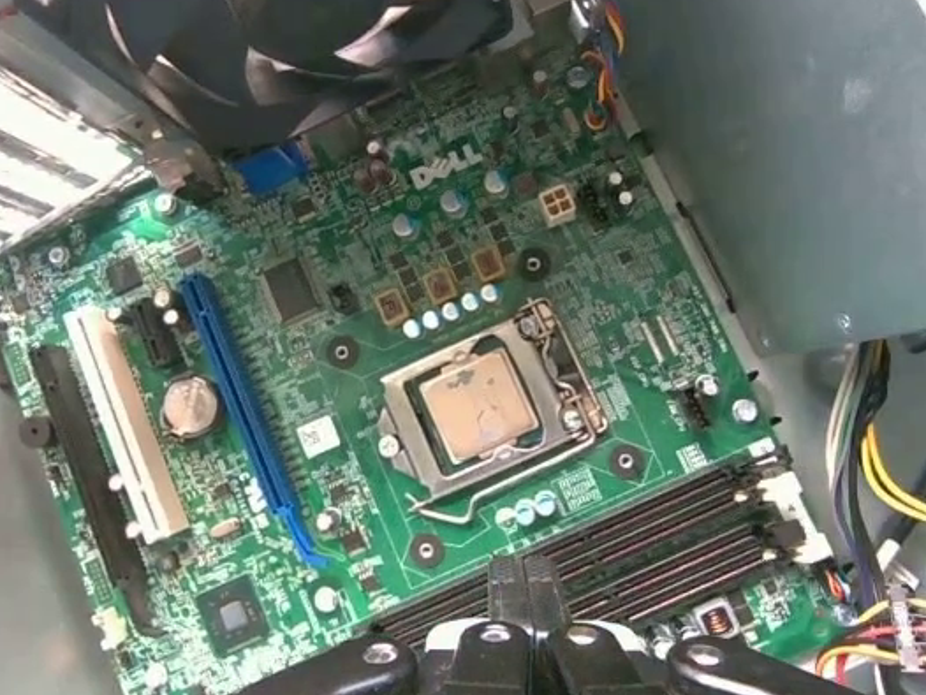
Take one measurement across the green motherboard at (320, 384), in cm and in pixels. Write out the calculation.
True size ≈ 24.5 cm
Edges: (55, 496), (674, 236)
Size in the image = √((674 - 55)² + (496 - 236)²) = 671 px
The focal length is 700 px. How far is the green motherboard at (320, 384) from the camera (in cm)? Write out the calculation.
Distance = focal length × true size / size in the image = 700 × 24.5 / 671 = 25.6 cm
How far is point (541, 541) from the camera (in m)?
0.239
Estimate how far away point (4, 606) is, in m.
0.231
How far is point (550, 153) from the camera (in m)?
0.252
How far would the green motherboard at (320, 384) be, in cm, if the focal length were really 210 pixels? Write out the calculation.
Distance = focal length × true size / size in the image = 210 × 24.5 / 671 = 7.7 cm
